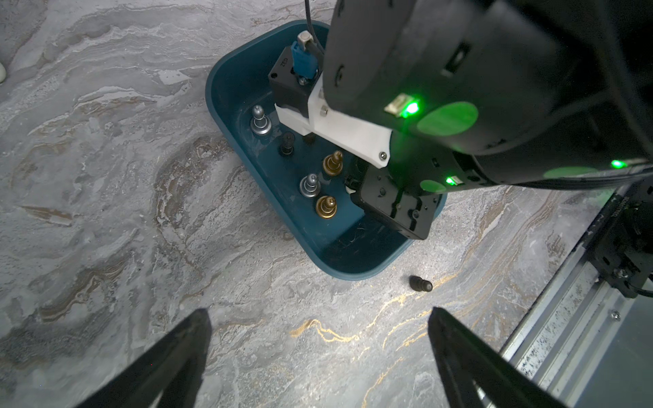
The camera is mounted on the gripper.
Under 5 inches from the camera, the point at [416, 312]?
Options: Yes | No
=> No
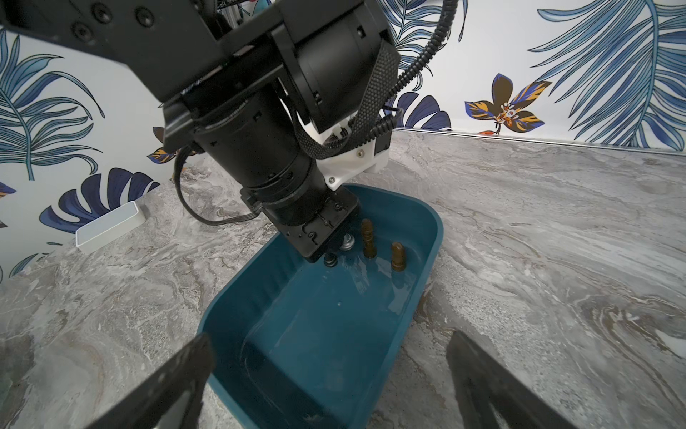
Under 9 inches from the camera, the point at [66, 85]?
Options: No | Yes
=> No
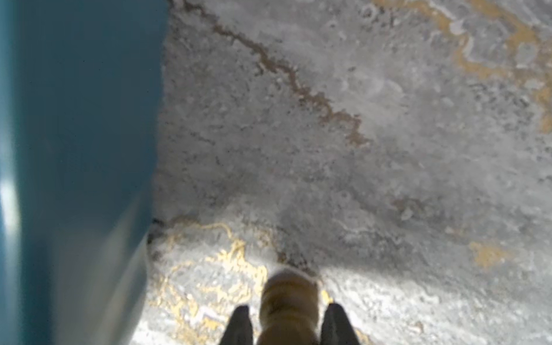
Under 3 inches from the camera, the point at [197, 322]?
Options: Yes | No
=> No
